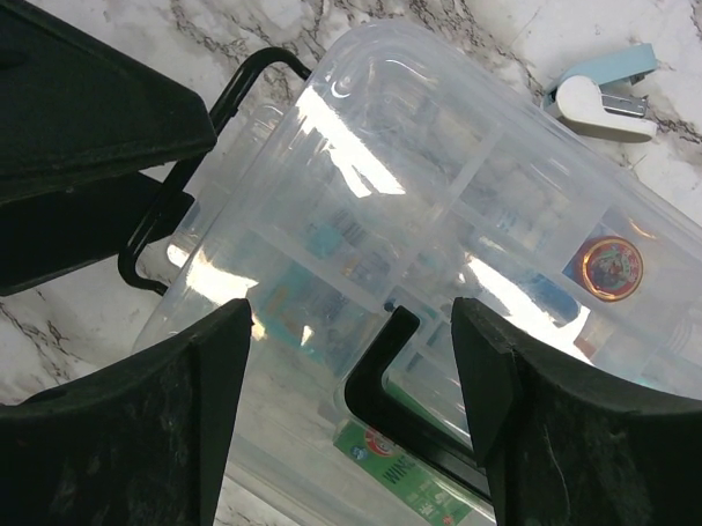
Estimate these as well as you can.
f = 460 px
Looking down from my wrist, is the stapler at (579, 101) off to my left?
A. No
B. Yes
A. No
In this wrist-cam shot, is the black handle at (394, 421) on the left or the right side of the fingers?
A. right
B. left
A. right
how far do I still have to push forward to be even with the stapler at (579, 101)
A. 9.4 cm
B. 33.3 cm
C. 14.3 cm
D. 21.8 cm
C. 14.3 cm
